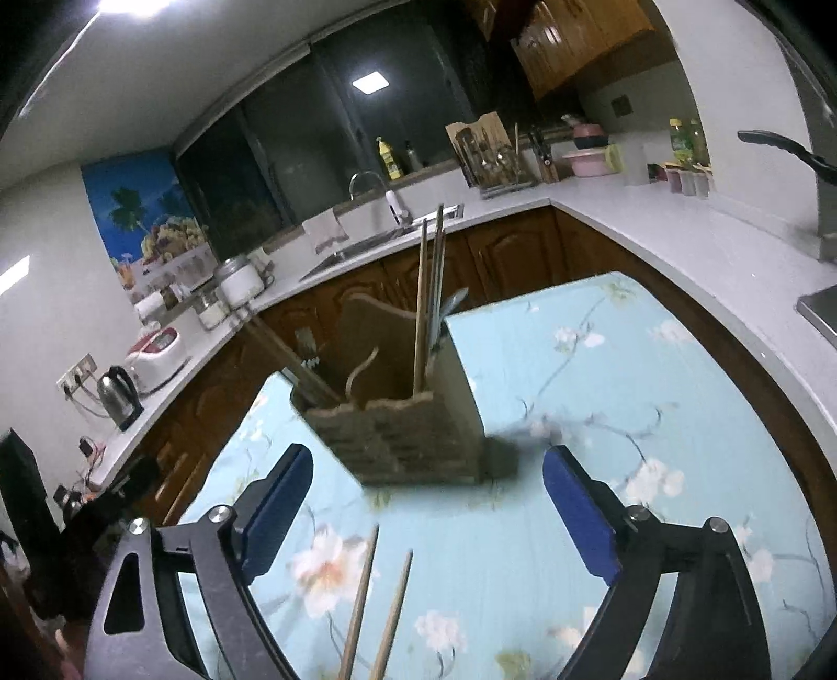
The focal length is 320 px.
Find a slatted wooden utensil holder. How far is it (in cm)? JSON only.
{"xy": [391, 435], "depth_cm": 27.6}
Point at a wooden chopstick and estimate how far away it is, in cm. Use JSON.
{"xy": [391, 624], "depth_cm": 19.5}
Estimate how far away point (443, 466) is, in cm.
29.2
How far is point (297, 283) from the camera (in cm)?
145.1
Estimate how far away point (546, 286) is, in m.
1.246
